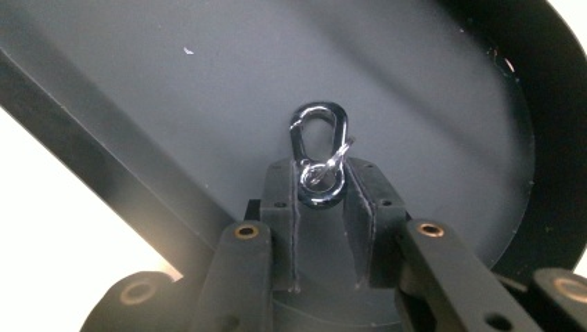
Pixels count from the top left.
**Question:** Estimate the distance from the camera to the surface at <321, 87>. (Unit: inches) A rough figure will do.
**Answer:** 5

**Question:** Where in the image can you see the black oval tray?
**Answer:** <172, 83>

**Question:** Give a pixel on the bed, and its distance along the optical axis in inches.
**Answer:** bed not found

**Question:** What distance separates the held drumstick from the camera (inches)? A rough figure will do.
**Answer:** not visible

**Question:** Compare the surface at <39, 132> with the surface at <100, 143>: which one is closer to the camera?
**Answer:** surface at <39, 132>

